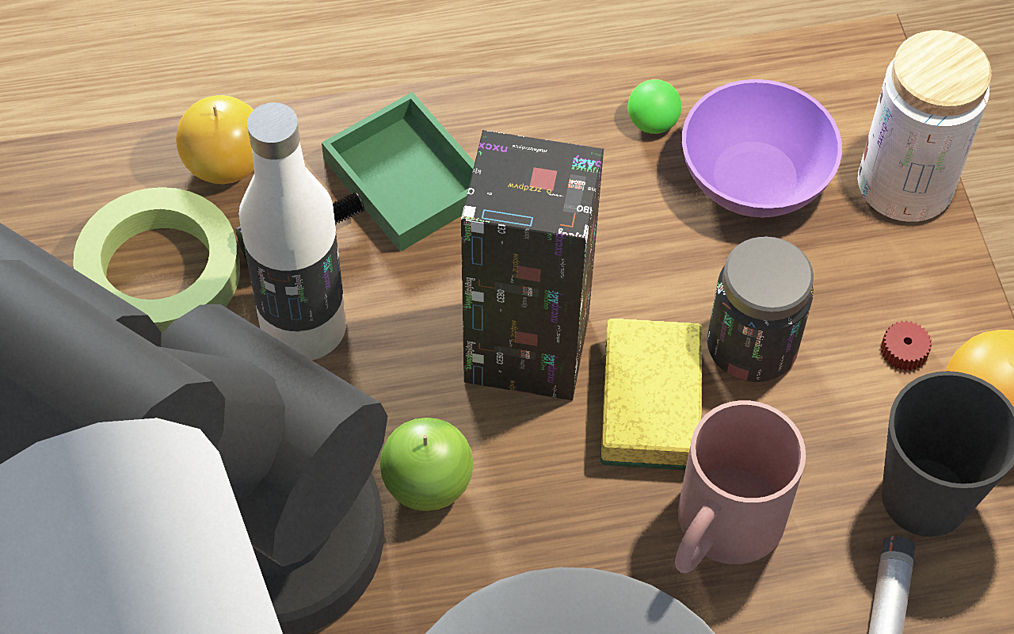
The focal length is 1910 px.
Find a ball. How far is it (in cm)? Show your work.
Pixel: (654, 106)
Endpoints: (655, 79), (655, 133)
Size in the image = 133 - 79 = 54 px
Real size ≈ 3.9 cm
Depth = focal length · real size / size in the image = 1910 · 3.9 / 54 = 137.9 cm
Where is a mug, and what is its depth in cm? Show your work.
Pixel: (739, 467)
Endpoints: (726, 562), (758, 401)
Size in the image = √((758 - 726)² + (562 - 401)²) = 164 px
Real size ≈ 11.1 cm
Depth = focal length · real size / size in the image = 1910 · 11.1 / 164 = 129.3 cm
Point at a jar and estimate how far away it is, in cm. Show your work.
Pixel: (760, 309)
Endpoints: (715, 296), (805, 321)
Size in the image = √((805 - 715)² + (321 - 296)²) = 93 px
Real size ≈ 6.2 cm
Depth = focal length · real size / size in the image = 1910 · 6.2 / 93 = 127.3 cm
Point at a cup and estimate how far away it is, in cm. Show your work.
Pixel: (947, 447)
Endpoints: (941, 535), (958, 371)
Size in the image = √((958 - 941)² + (535 - 371)²) = 165 px
Real size ≈ 11.2 cm
Depth = focal length · real size / size in the image = 1910 · 11.2 / 165 = 129.6 cm
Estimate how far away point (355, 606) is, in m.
1.23
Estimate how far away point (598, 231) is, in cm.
138.1
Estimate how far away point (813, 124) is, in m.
1.40
